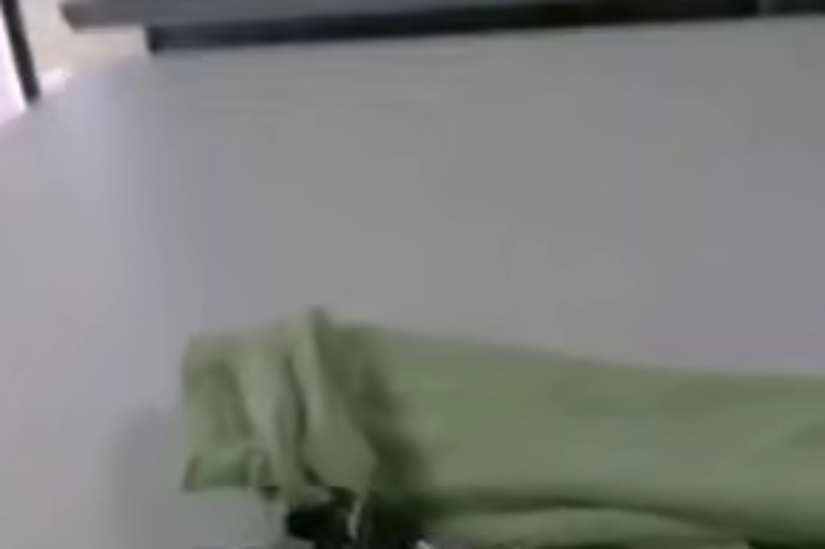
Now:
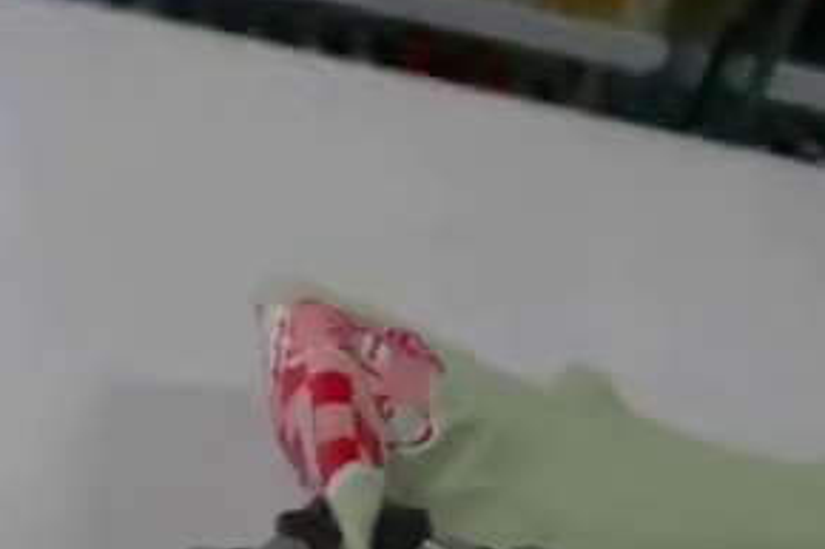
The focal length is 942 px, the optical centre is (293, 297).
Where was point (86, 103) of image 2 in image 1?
[157, 130]
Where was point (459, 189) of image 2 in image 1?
[506, 121]
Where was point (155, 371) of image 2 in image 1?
[178, 320]
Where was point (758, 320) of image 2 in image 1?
out of view
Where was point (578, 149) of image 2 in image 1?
[650, 58]
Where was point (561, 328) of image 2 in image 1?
[595, 218]
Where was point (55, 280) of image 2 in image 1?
[105, 267]
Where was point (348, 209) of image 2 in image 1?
[387, 160]
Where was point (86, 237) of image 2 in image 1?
[138, 231]
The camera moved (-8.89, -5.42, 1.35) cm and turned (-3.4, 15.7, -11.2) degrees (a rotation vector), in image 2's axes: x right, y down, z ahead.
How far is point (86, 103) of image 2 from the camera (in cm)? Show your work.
Match in image 1: (157, 130)
Lens distortion: small
Without the rotation = (157, 130) rotated by (3.4, -15.7, 11.2) degrees = (-81, 4)
Disparity in x = -81 - 86 = -167 px
Pixels from centre = -81 - 293 = -374 px
Depth = (focal length · move right - pixels from centre · move ahead) / disparity = (942 · (-8.89) - (-374) · 1.35) / (-167) = (-8374.38 - (-504.9)) / (-167) = -7869.48 / (-167) = 47.1 cm
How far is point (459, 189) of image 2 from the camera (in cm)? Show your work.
Match in image 1: (506, 121)
Lens distortion: small
Without the rotation = (506, 121) rotated by (3.4, -15.7, 11.2) degrees = (282, 88)
Disparity in x = 282 - 459 = -177 px
Pixels from centre = 282 - 293 = -11 px
Depth = (focal length · move right - pixels from centre · move ahead) / disparity = (942 · (-8.89) - (-11) · 1.35) / (-177) = (-8374.38 - (-14.85)) / (-177) = -8359.53 / (-177) = 47.2 cm
